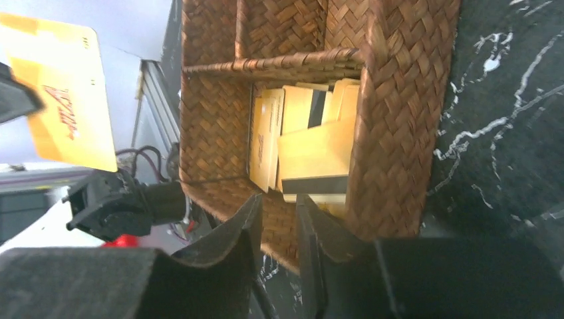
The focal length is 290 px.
**What's the distance from the claw tips to the woven tray near column 261, row 43 in centimetres? No need to be exact.**
10

